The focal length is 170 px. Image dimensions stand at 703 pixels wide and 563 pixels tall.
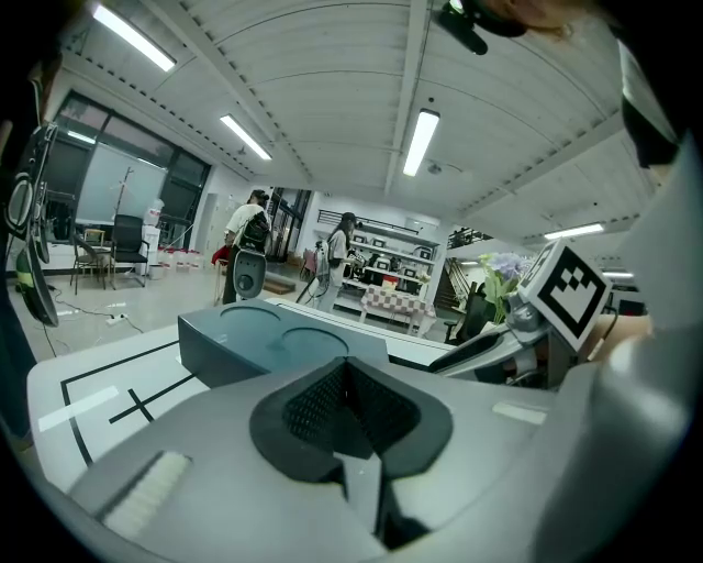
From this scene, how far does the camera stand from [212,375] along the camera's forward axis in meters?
0.136

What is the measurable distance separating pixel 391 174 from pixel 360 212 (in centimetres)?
172.7

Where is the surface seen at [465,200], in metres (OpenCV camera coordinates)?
(2.449, -1.663, 2.872)

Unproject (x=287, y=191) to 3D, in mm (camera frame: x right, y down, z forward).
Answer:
(-1758, -2511, 4256)

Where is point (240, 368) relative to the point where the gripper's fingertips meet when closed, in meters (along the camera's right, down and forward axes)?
(-0.110, 0.031, 0.018)

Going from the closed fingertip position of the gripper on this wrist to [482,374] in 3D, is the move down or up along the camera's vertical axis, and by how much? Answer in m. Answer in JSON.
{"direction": "down", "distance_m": 0.024}

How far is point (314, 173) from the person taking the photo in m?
3.485

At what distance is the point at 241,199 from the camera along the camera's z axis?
3718mm

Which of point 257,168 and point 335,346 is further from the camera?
point 257,168

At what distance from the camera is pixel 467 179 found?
7.037ft

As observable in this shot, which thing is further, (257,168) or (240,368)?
(257,168)

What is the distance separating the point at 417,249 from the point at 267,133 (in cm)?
343.1

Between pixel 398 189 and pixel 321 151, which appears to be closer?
pixel 321 151

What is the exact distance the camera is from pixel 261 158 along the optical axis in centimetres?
301.7

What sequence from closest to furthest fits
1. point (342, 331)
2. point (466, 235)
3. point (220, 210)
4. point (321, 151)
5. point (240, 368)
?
point (240, 368) < point (342, 331) < point (321, 151) < point (220, 210) < point (466, 235)

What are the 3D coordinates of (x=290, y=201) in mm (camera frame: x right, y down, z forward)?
(-1669, -2234, 4351)

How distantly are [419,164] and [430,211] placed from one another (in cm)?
187.4

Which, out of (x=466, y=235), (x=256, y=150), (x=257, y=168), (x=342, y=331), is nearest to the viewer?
(x=342, y=331)

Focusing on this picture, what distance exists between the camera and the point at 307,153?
271.8 cm

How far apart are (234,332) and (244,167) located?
16.655 feet

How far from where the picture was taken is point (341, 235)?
1.754m

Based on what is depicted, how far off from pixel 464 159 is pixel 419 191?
4.519 feet

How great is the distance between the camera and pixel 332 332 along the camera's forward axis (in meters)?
0.232

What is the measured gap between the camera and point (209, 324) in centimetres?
15.0

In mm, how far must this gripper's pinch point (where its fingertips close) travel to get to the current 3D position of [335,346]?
94

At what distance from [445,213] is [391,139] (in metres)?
2.277

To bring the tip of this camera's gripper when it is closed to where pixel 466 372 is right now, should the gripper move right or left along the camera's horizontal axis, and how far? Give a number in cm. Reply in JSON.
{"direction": "right", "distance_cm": 9.2}
